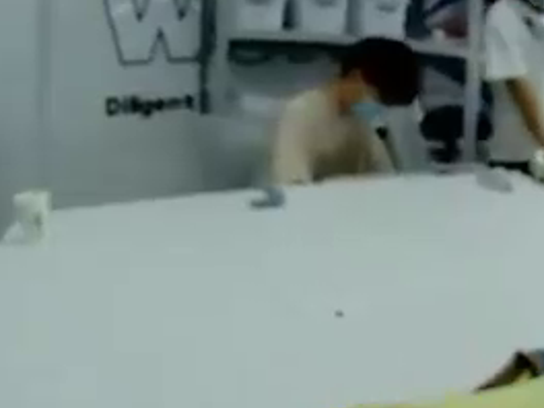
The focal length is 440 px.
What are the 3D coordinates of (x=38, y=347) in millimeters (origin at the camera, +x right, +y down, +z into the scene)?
(-249, 141, 392)

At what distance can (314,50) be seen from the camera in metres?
2.666

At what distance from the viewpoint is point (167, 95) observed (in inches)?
100.05

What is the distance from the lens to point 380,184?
1.042 metres

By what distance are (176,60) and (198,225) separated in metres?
2.014

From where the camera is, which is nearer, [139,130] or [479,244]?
[479,244]

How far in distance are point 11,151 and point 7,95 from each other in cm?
29.2

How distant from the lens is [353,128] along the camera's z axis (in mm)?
1373

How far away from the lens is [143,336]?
0.419m

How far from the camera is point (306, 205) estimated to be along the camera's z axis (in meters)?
0.874

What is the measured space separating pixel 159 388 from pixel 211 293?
0.590 feet

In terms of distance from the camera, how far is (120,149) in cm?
248.8

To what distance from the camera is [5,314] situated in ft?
1.487

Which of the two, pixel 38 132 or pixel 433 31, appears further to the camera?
pixel 433 31

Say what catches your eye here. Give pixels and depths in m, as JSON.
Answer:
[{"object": "white table", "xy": [161, 349], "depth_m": 0.399}, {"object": "standing person", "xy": [536, 69], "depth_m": 1.345}, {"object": "seated person", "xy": [343, 120], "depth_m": 1.342}]

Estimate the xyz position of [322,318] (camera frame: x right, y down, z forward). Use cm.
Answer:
(5.1, 12.0, 44.9)

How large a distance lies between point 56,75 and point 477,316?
8.265 feet

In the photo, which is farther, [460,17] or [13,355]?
[460,17]
